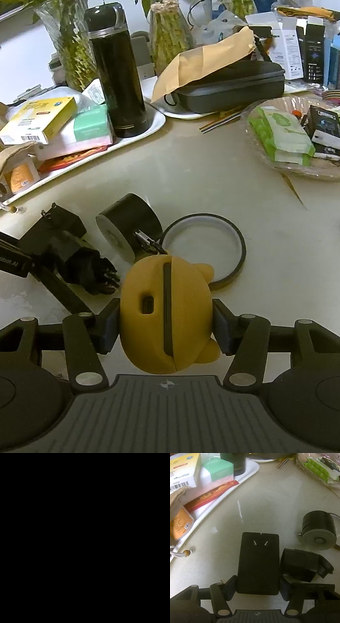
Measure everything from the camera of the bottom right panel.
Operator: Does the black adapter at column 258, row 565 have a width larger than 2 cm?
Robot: yep
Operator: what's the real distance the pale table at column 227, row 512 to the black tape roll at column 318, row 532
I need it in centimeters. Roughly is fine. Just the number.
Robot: 17
